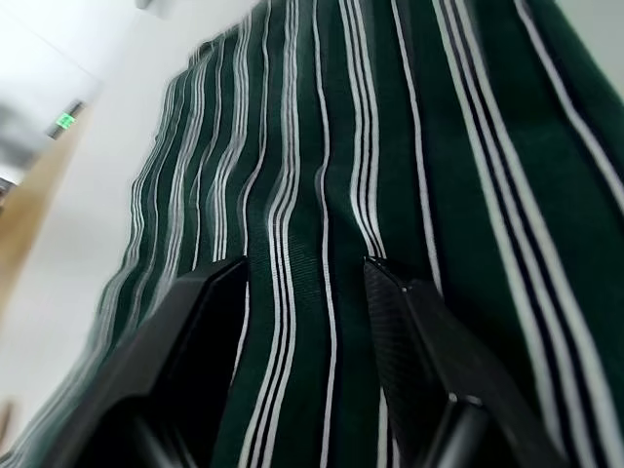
(1) What's the spatial distance between point (389, 242) and point (350, 190)? Answer in inches. Roughly is fine. Tell me briefly.
Solution: The distance separating point (389, 242) and point (350, 190) is roughly 1 inch.
(2) What's the camera's distance to point (350, 190)? Answer in inches. Roughly is fine. Tell me briefly.
Solution: Along the camera's viewing axis, point (350, 190) is 5 inches out.
(3) What's the depth to point (477, 204)? Answer in inches. Roughly is fine. Tell me briefly.
Solution: The image puts point (477, 204) at a depth of 3 inches.
(4) Of the two, point (395, 424) and point (374, 249), which is closest to the camera? Use a full sentence.
Solution: Of point (395, 424) and point (374, 249), the shallower in depth is point (395, 424).
(5) What's the depth of point (216, 76) in this frame? Answer in inches. Roughly is fine. Use a full sentence.
Solution: The distance from the camera to point (216, 76) comes out to 10 inches.
(6) Let me know the depth of point (123, 325). Answer in inches. Roughly is fine. Use a full sentence.
Solution: Relative to the camera, point (123, 325) sits at a depth of 8 inches.
